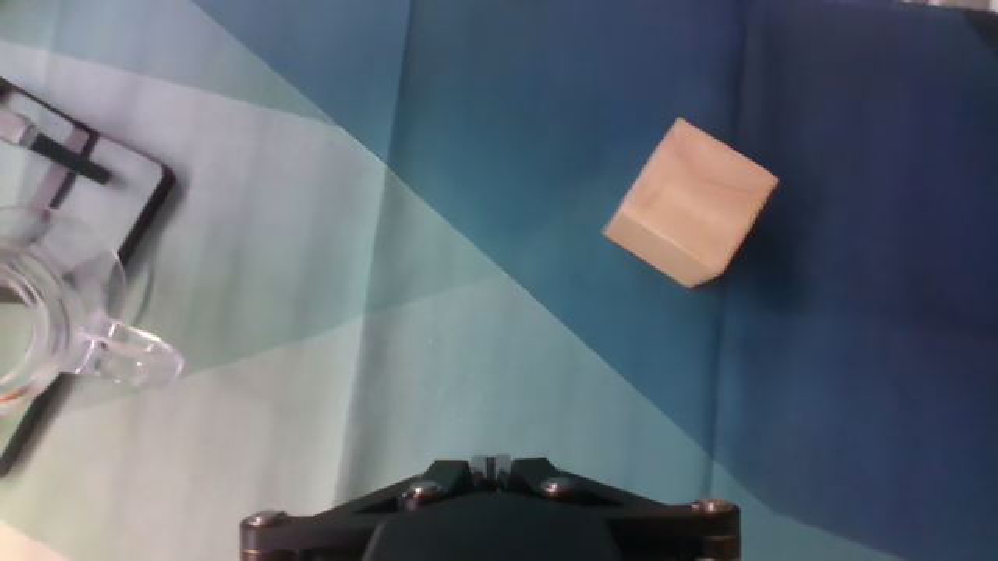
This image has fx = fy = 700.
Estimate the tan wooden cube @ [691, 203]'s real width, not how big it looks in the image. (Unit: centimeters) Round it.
Approximately 6 cm.
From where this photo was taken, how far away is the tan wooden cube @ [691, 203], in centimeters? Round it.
That's 36 cm.
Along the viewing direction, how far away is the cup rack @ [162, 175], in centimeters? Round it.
Around 41 cm.
